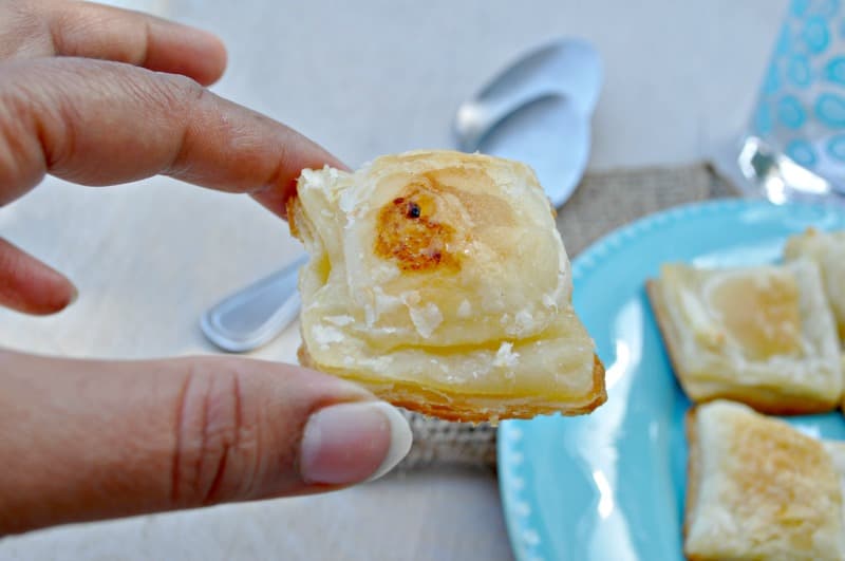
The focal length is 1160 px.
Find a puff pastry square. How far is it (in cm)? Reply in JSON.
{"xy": [444, 287], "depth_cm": 17.7}
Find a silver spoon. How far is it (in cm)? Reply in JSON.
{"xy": [482, 125], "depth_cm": 31.3}
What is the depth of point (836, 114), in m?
0.288
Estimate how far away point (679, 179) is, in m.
0.305
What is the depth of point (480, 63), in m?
0.352
